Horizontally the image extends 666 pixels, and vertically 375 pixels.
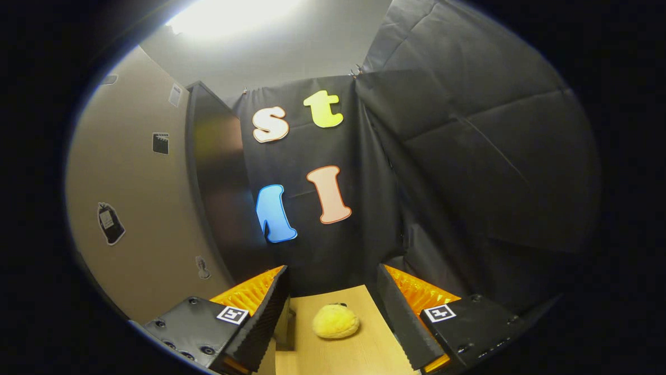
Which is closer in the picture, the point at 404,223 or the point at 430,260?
the point at 430,260

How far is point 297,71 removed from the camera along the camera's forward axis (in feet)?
2.794

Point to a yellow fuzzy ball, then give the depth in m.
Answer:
(335, 321), 0.426 m

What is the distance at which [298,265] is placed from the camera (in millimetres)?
767

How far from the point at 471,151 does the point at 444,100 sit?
0.493 ft

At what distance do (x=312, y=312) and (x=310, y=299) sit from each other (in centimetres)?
10.8

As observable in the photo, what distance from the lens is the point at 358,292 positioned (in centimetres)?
69.0

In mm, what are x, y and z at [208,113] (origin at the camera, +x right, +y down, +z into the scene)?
(-302, -209, 328)

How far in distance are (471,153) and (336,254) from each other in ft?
2.345

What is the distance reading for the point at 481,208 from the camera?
0.306 m

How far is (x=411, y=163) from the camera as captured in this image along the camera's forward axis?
1.833ft

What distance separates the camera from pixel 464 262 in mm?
380

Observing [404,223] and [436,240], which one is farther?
[404,223]

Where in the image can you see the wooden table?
(343, 357)

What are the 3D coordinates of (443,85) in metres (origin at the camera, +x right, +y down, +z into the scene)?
(0.259, -0.277, 0.299)

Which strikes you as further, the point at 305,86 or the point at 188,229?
the point at 305,86

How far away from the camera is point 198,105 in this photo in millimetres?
276

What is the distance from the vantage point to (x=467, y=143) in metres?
0.302

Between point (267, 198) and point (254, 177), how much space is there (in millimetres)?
126
